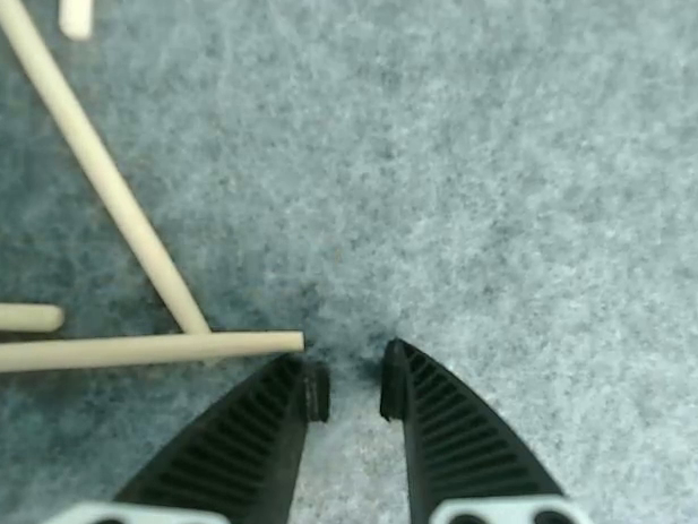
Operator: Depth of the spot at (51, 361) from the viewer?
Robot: ~100 mm
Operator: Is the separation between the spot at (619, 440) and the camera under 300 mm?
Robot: Yes
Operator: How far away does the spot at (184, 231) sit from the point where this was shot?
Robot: ~112 mm
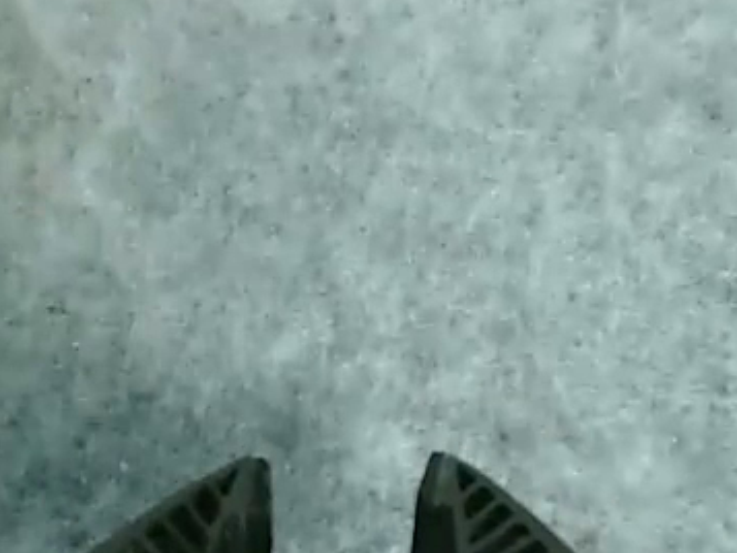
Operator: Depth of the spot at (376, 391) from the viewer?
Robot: ~153 mm
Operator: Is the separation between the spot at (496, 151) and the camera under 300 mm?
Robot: Yes
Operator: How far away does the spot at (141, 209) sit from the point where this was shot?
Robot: ~160 mm
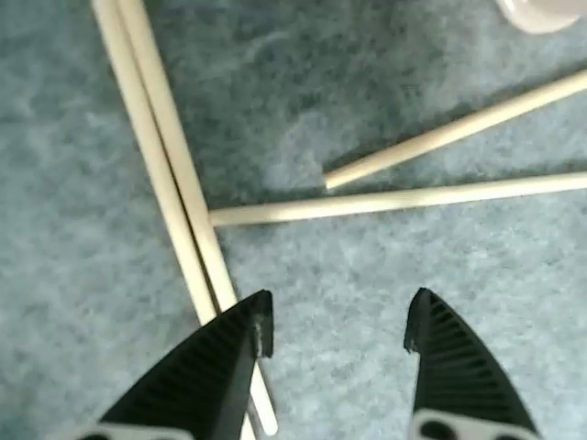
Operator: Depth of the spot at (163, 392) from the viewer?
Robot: ~86 mm
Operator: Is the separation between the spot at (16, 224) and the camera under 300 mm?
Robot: Yes
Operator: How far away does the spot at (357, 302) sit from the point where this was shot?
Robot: ~161 mm
